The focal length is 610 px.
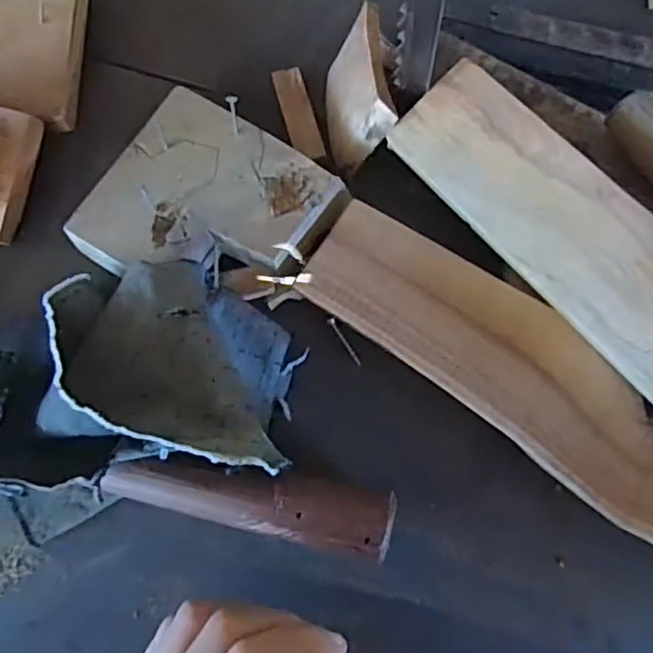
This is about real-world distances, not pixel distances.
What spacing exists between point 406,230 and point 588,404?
0.122 meters

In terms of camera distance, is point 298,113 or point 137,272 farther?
point 298,113

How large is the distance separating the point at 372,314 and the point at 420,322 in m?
0.024

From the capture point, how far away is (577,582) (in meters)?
0.291

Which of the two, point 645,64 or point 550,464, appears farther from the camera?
point 645,64

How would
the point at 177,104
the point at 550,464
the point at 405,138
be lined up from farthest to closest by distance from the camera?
the point at 177,104 > the point at 405,138 > the point at 550,464

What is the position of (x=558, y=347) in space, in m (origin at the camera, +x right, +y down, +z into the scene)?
(0.112, 0.008, 0.291)

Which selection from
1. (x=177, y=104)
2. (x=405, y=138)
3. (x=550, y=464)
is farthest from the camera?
(x=177, y=104)

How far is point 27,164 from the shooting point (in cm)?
34.0

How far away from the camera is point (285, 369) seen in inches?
12.46

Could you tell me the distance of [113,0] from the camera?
404 millimetres

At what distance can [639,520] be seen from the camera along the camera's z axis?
0.277 metres

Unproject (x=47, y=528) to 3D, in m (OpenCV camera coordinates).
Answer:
(-0.129, 0.092, 0.300)

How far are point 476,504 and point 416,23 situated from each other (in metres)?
0.229

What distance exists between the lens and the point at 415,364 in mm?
293

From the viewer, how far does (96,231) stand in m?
0.318

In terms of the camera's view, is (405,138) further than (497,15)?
No

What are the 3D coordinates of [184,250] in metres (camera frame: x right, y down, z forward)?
(-0.071, -0.040, 0.311)

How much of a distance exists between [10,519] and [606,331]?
289 mm

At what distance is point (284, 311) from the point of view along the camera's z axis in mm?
324

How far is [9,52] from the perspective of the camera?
1.210ft

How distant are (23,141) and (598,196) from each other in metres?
0.298

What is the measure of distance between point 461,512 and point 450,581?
3.1 cm
